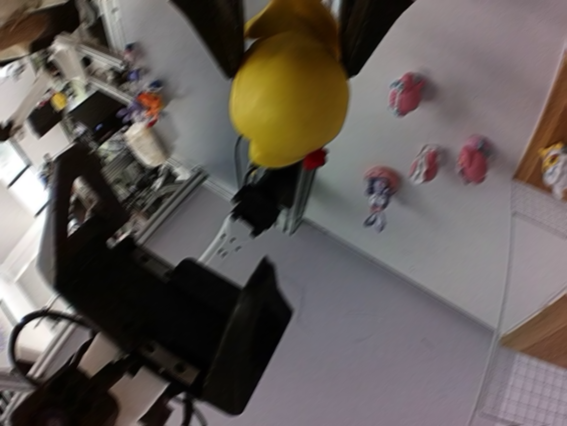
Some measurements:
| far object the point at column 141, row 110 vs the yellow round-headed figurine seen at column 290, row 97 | The point at column 141, row 110. |
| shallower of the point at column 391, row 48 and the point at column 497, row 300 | The point at column 391, row 48. |
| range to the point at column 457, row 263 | 0.553 meters. |
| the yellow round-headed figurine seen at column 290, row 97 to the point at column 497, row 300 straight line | 0.705 meters. |
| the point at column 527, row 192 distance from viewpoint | 0.322 meters. |
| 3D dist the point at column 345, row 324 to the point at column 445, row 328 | 0.276 meters. |
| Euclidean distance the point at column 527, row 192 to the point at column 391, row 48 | 0.264 meters. |
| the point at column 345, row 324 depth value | 0.671 meters. |
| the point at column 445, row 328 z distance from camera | 0.682 meters. |
